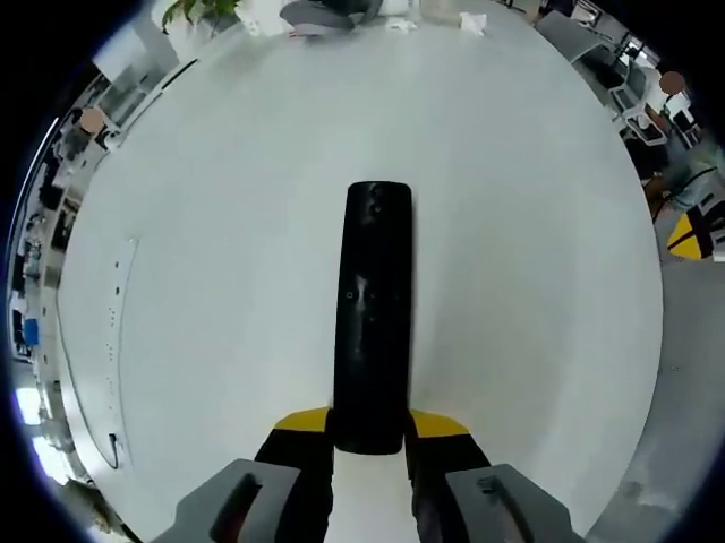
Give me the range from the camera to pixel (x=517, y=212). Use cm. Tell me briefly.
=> About 13.4 cm from the camera.
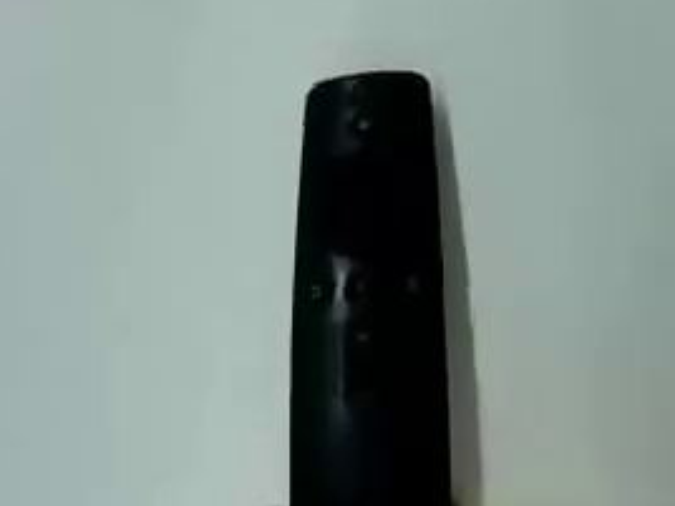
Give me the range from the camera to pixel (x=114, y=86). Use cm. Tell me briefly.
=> About 20.3 cm from the camera.
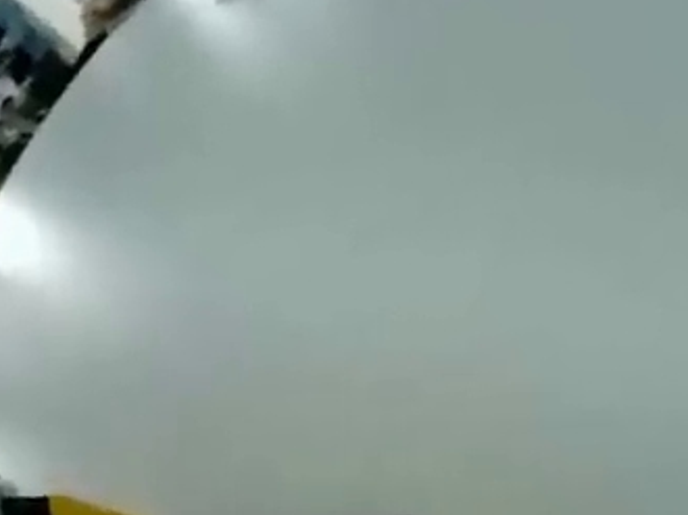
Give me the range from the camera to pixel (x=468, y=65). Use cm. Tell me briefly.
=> About 22.1 cm from the camera.
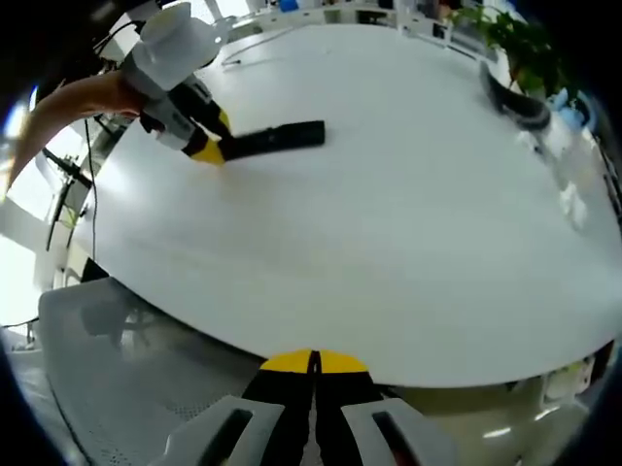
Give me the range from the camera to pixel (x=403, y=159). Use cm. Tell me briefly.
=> About 18.7 cm from the camera.
